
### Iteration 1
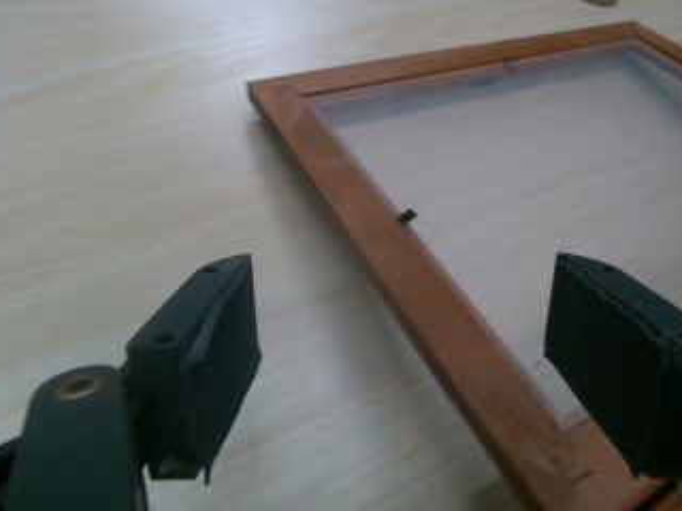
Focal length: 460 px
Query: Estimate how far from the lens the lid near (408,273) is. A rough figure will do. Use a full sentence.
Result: The lid near (408,273) lies at roughly 6 inches from the camera.
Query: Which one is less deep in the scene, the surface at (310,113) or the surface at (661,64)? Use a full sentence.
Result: Between the surface at (310,113) and the surface at (661,64), the one more in the foreground is the surface at (310,113).
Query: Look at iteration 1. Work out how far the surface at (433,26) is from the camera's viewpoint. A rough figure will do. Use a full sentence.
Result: The camera is separated from the surface at (433,26) by 11 inches.

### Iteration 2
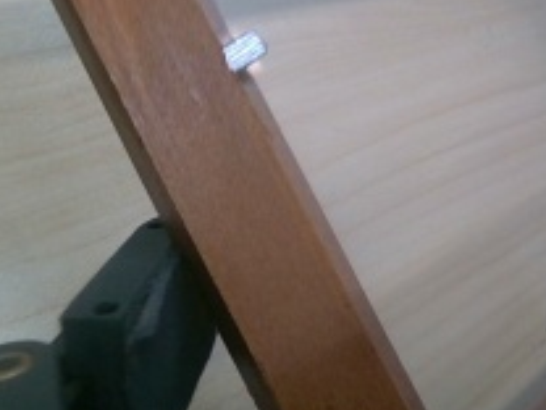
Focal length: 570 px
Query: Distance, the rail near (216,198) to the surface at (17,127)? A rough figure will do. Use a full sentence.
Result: In the real scene, the rail near (216,198) and the surface at (17,127) are separated by 3 inches, point to point.
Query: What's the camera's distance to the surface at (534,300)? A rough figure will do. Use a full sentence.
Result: The image puts the surface at (534,300) at a depth of 7 inches.
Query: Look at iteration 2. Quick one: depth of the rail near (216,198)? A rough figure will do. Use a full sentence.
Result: Measured from the camera, the rail near (216,198) is 3 inches away.
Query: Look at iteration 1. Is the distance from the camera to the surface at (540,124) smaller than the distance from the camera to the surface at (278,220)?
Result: No

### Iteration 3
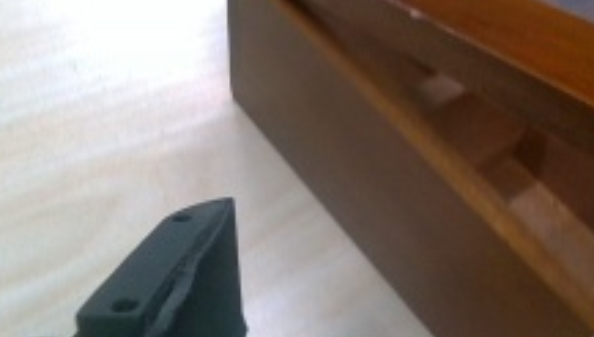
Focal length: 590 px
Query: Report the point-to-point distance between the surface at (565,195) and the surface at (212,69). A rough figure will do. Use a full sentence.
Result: The distance separating the surface at (565,195) and the surface at (212,69) is roughly 5 inches.
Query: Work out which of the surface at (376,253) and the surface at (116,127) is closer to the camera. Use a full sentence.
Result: Measured from the camera, the closer of the surface at (376,253) and the surface at (116,127) is the surface at (376,253).
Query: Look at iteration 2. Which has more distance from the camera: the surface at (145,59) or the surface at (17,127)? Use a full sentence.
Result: Between the surface at (17,127) and the surface at (145,59), the one lying at greater depth is the surface at (17,127).
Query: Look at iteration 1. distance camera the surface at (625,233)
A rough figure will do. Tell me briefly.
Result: The surface at (625,233) sits 8 inches from the camera.
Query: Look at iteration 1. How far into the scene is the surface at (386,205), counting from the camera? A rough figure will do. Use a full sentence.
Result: The surface at (386,205) appears at a camera distance of 7 inches.
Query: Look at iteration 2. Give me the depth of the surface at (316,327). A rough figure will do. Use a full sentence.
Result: Looking through the camera, the surface at (316,327) is about 3 inches away.
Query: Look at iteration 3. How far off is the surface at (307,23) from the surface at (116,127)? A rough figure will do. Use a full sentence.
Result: Measured point to point, the surface at (116,127) and the surface at (307,23) are 3 inches apart.
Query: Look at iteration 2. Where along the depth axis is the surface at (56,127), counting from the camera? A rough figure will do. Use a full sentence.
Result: The surface at (56,127) lies at roughly 6 inches from the camera.
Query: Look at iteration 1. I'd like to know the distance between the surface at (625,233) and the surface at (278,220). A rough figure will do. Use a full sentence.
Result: From the surface at (625,233) to the surface at (278,220) it is 6 inches.
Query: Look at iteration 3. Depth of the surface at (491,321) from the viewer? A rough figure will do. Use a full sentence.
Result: The range from the camera to the surface at (491,321) is 5 inches.
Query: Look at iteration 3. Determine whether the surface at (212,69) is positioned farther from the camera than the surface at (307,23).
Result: Yes
